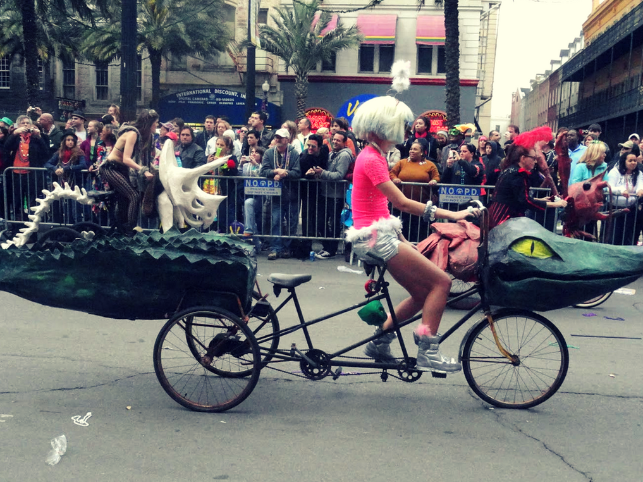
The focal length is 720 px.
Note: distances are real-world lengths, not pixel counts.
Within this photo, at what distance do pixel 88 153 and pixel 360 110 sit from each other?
8.81 meters

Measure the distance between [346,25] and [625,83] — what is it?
16412 millimetres

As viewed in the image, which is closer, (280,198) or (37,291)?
(37,291)

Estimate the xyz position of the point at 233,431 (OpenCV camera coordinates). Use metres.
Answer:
(-0.55, 1.18, 4.47)

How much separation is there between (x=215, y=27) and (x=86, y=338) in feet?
121

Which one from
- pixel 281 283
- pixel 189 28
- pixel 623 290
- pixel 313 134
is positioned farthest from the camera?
pixel 189 28

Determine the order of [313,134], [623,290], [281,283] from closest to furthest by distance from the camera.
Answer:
[281,283] < [623,290] < [313,134]

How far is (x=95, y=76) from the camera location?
1836 inches

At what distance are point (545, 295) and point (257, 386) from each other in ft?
7.11

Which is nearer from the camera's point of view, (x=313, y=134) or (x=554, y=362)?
(x=554, y=362)

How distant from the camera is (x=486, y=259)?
4735mm

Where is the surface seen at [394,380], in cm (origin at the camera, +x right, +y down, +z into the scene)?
(57, 108, 557)

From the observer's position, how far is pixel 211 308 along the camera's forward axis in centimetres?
463

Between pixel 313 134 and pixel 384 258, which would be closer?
pixel 384 258

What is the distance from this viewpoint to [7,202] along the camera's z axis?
12.3 m

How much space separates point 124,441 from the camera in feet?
14.0

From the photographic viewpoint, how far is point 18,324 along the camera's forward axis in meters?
6.97

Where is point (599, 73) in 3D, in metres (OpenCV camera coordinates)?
(19.01, -11.47, 49.03)

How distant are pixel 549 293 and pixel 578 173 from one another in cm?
741

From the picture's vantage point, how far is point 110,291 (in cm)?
472

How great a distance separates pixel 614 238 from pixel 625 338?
4.13 meters

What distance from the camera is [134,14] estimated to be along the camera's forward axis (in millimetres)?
12025

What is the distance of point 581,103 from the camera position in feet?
178
